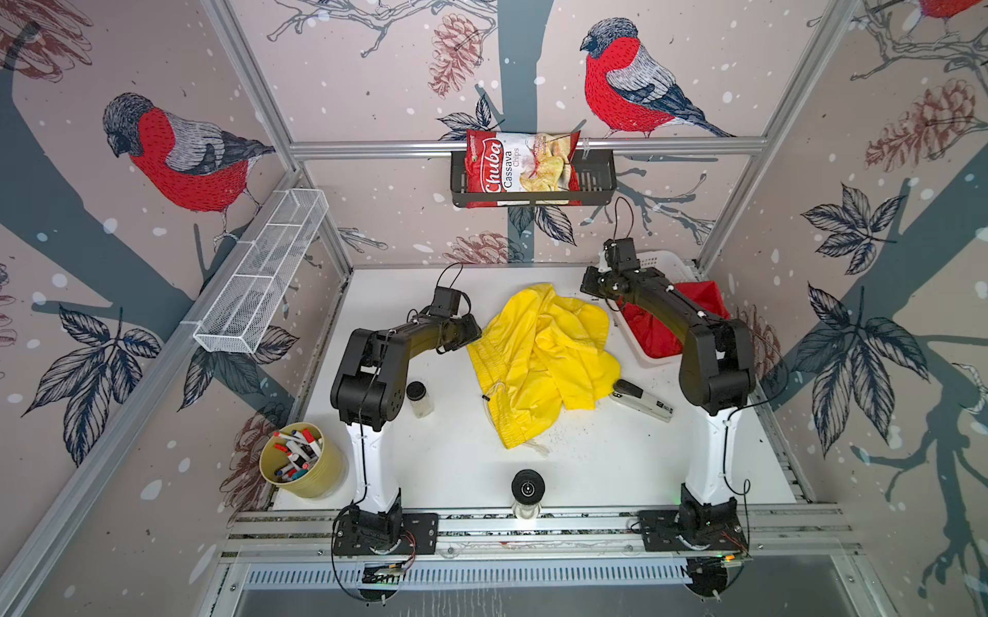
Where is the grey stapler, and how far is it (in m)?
(622, 391), 0.904 m
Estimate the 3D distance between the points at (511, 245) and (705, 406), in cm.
81.0
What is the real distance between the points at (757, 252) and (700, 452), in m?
0.646
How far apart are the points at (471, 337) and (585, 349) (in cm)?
29.3
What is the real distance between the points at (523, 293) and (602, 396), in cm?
35.3
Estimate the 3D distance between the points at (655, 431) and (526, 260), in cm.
66.2
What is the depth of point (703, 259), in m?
1.249
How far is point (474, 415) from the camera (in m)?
0.908
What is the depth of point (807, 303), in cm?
84.1
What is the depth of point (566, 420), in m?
0.902
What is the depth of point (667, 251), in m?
1.140
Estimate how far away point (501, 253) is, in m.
1.269
